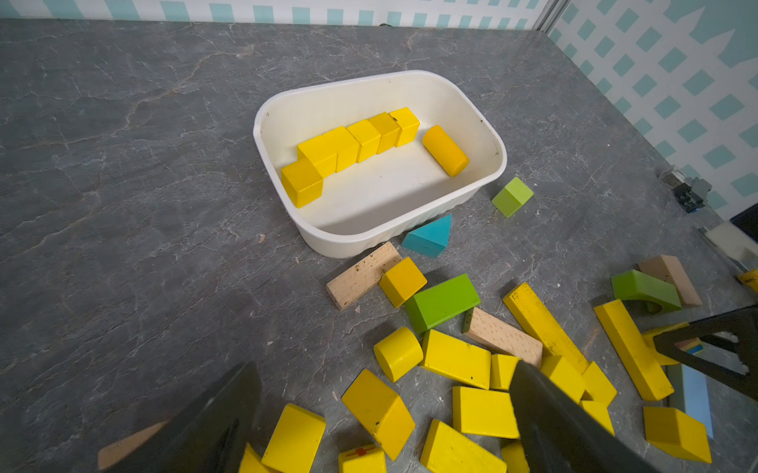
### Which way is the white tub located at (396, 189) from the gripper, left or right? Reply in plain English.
From the hand's current position, the white tub located at (396, 189) is to the right.

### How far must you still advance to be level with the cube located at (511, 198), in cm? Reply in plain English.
Measured along the approach axis, the fingertips are short of the cube located at (511, 198) by 23.9 cm.

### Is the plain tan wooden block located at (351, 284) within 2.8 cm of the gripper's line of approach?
No

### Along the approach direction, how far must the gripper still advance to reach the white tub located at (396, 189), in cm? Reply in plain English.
Along the gripper's pointing direction, the white tub located at (396, 189) lies ahead of the fingertips by 23.6 cm.

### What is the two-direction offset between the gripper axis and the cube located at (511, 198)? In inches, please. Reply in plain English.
The sideways and vertical offset from the gripper's axis to the cube located at (511, 198) is 6.2 in to the right and 1.0 in down.

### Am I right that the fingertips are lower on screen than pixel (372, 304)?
Yes.

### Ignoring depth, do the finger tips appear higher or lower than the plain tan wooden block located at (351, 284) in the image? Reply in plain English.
The finger tips are lower in the image.

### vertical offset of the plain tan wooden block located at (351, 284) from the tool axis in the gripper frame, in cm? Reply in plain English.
The TCP, moving up or down in the gripper's frame to center on the plain tan wooden block located at (351, 284), needs to go 6.1 cm down.

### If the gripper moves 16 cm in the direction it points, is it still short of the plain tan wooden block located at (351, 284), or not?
No

